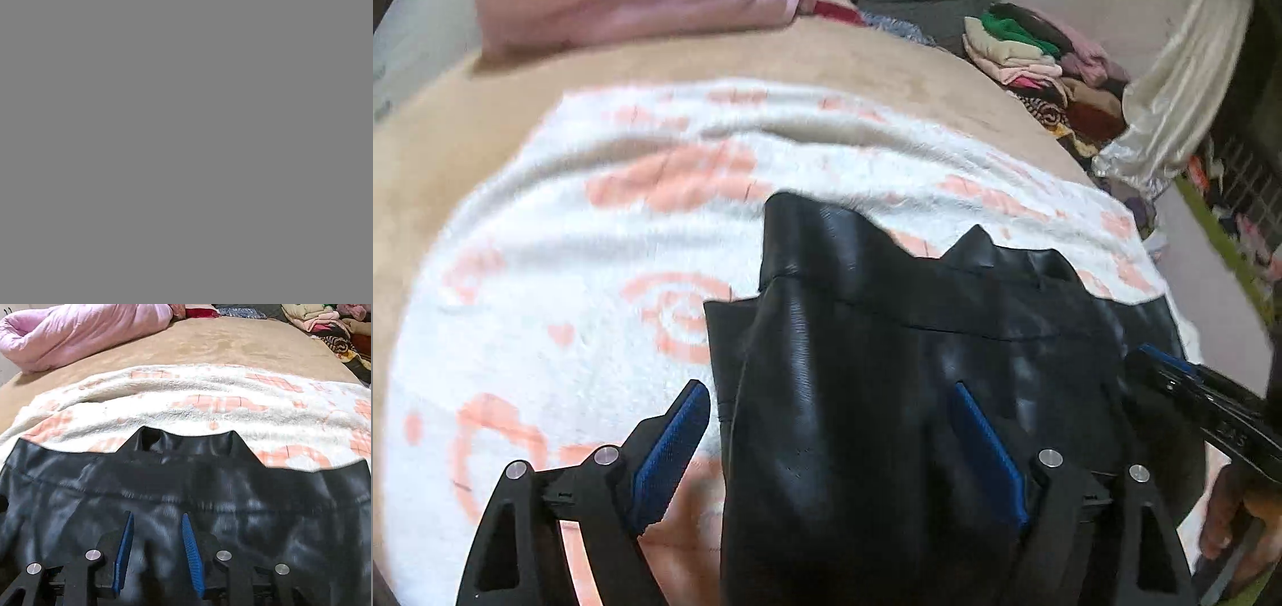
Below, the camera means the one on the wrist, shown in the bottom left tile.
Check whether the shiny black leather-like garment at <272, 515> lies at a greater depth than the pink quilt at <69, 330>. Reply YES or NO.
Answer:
NO
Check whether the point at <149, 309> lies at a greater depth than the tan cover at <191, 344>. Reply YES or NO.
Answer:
YES
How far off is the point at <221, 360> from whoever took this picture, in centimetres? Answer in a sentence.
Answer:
The point at <221, 360> has a depth from the camera of 50.3 centimetres.
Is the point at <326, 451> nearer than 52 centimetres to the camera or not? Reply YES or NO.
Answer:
YES
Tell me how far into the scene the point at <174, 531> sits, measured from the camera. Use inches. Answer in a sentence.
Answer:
In this image, the depth of the point at <174, 531> is roughly 5.6 inches.
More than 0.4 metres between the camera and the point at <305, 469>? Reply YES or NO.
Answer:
NO
